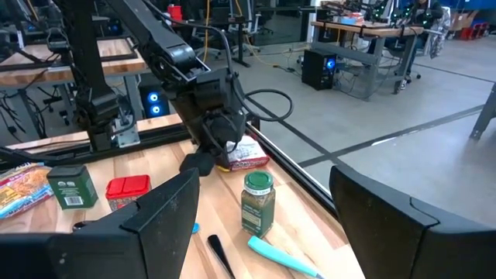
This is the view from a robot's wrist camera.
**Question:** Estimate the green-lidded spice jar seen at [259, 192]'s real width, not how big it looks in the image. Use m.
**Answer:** 0.053 m

